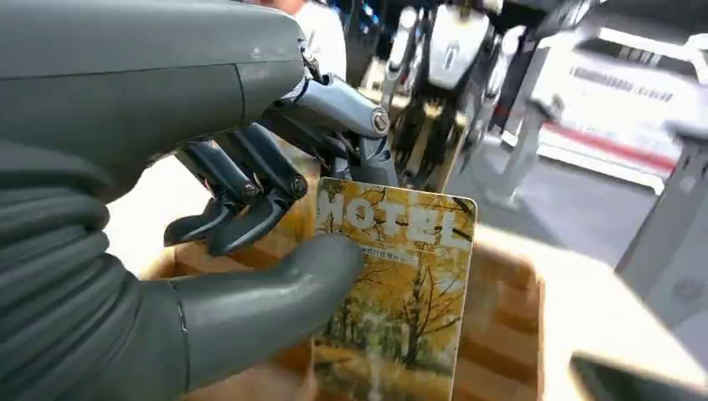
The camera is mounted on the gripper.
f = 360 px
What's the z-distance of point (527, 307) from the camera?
Approximately 0.196m.

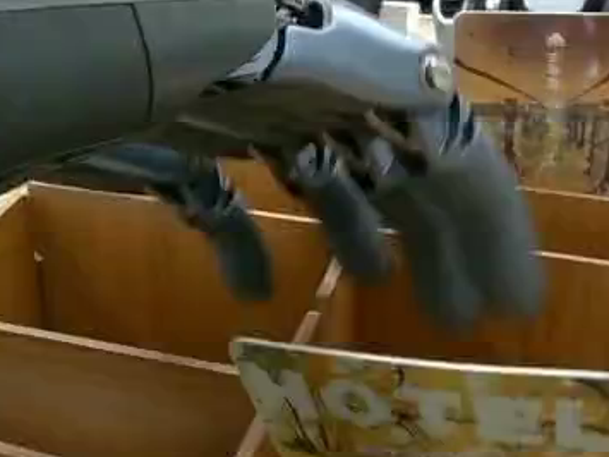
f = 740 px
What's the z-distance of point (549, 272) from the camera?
Approximately 0.165m.

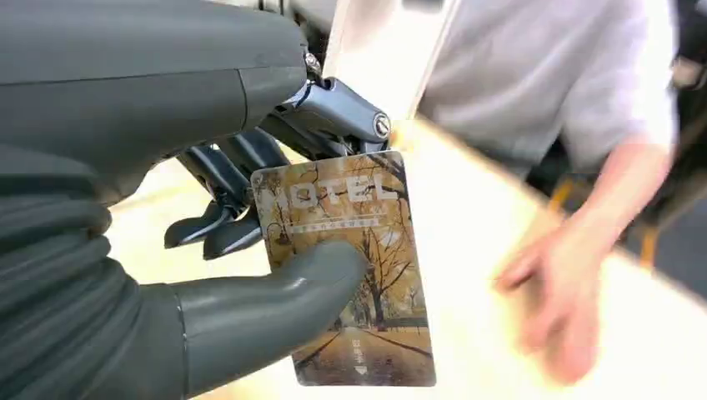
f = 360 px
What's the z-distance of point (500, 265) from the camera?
Approximately 0.373m.

